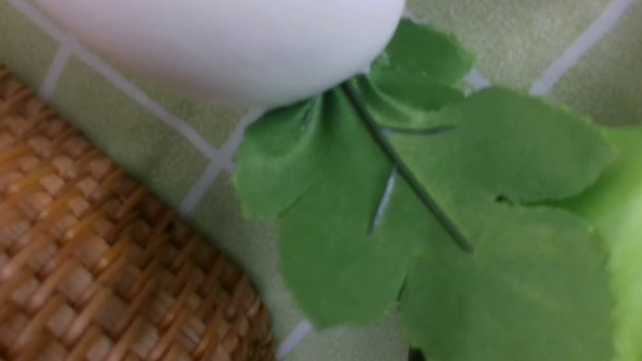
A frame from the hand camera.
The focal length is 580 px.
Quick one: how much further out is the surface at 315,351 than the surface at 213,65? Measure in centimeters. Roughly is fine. 6 cm
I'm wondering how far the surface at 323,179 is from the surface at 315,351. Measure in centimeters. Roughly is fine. 5 cm
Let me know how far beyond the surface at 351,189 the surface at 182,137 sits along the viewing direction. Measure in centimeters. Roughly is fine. 3 cm
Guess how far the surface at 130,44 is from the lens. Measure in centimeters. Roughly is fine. 7 cm
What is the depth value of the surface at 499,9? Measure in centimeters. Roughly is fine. 10 cm
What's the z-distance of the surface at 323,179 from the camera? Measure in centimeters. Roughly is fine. 10 cm
